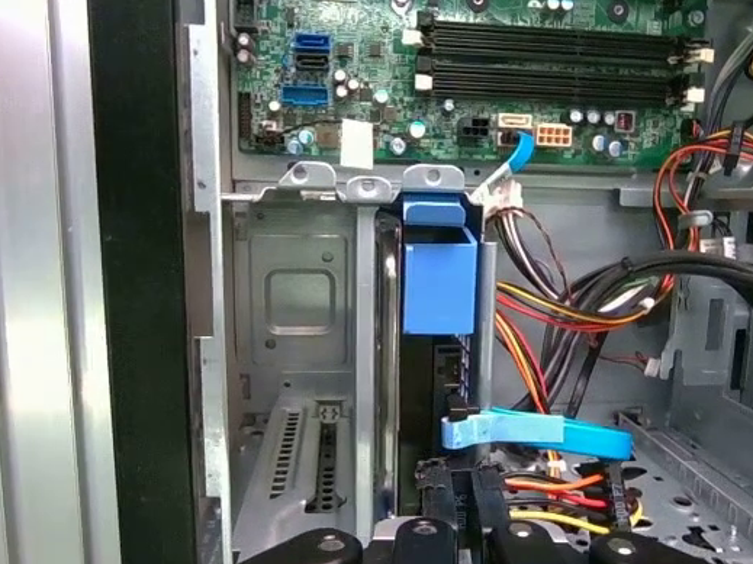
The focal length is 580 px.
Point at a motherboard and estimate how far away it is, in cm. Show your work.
Pixel: (462, 39)
Opposite edges: (232, 47), (701, 47)
Apparent size = 701 - 232 = 469 px
True size ≈ 23.7 cm
Depth = focal length × true size / apparent size = 580 × 23.7 / 469 = 29.3 cm
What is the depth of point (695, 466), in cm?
29.4
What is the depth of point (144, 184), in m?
0.135
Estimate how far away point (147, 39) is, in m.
0.131
